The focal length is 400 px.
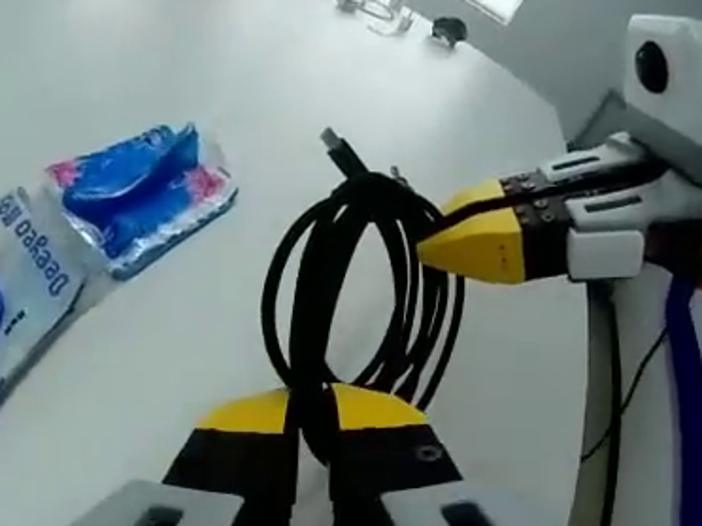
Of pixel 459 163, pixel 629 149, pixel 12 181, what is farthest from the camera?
pixel 459 163

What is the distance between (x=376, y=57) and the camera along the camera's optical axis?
2.340 ft

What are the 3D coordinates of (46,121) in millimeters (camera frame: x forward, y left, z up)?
(259, 268, 118)

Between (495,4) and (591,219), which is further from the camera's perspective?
(495,4)

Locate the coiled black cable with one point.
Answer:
(357, 283)

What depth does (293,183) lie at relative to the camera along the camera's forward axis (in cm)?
35.6

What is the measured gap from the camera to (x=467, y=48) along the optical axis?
1315 millimetres

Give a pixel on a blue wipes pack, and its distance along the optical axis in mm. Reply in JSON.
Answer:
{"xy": [138, 195], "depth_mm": 248}

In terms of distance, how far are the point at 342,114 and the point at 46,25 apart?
0.43 meters

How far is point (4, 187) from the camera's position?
20.7 centimetres

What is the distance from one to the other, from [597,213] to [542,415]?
0.25 meters

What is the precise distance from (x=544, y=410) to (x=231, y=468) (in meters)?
0.34

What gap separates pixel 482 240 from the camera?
151 mm

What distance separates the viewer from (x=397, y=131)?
52.3cm

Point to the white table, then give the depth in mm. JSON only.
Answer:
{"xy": [74, 48], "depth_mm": 335}

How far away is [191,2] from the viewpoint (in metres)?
0.54

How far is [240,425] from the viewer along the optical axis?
84 mm

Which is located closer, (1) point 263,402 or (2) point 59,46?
(1) point 263,402

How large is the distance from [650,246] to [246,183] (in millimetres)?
299

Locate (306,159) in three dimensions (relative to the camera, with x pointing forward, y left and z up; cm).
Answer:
(38.9, 4.4, 10.4)
